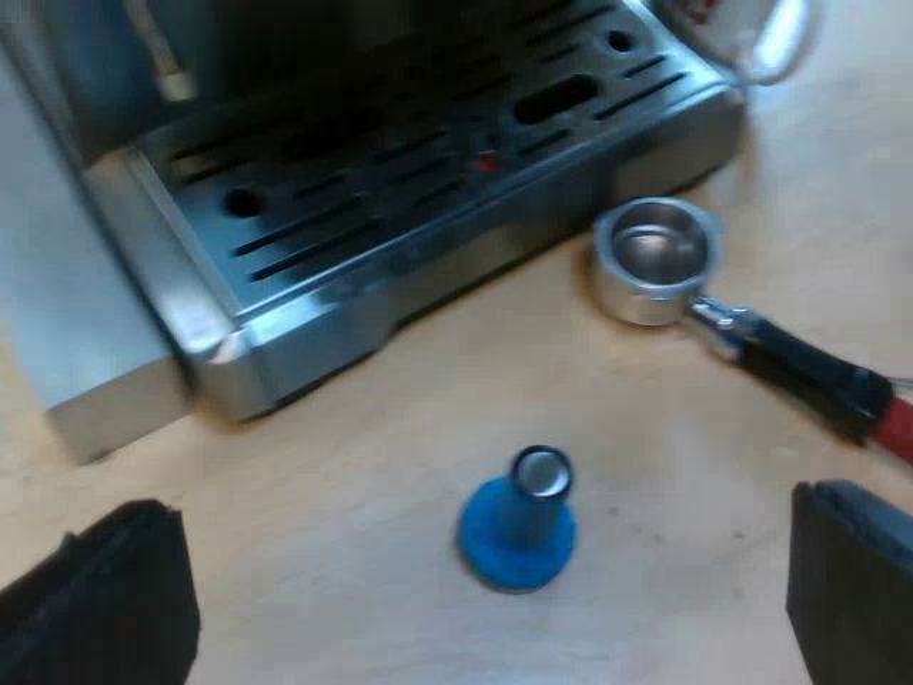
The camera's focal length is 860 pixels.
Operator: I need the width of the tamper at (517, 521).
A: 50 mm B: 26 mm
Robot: A
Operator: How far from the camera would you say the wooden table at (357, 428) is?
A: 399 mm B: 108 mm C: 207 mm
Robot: A
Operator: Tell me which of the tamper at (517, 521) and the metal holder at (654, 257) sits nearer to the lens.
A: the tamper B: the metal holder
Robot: A
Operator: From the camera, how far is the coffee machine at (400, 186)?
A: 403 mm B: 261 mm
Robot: A
